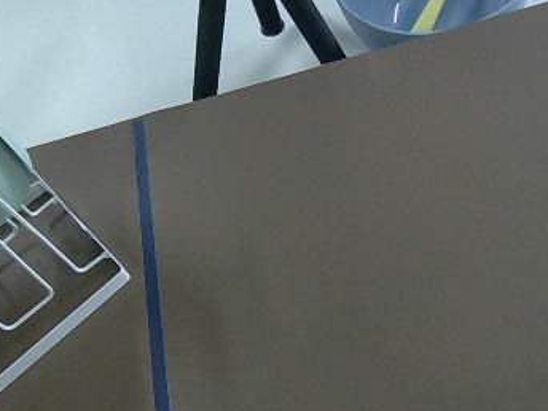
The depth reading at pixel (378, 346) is 50cm.
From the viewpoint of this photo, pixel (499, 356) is 47cm away.
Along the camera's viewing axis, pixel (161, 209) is 61cm out.
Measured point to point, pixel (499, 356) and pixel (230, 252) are 21cm apart.
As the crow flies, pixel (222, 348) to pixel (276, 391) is 5cm.
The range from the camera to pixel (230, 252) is 57cm.
